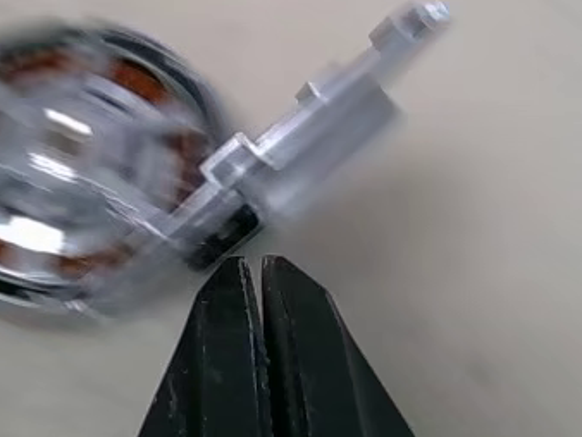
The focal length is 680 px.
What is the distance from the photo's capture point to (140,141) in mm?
181

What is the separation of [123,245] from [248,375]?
106mm

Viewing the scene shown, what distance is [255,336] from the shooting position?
0.080 meters

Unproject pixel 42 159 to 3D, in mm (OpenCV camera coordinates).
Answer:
(-66, -16, 173)

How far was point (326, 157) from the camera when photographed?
0.133 metres

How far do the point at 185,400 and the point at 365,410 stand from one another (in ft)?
0.060

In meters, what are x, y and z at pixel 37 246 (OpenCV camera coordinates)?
(-0.065, 0.008, 0.169)

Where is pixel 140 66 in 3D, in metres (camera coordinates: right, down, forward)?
(-0.043, -0.043, 0.189)

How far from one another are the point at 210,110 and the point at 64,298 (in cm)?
6.6

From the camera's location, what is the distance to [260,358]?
7.9 centimetres

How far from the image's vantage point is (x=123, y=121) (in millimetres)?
182

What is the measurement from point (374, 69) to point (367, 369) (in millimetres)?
75

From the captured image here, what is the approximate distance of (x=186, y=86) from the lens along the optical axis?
0.627ft

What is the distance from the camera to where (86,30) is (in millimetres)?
188

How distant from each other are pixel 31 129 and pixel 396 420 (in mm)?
137

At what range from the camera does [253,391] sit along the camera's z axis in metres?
0.071

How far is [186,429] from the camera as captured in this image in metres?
0.069
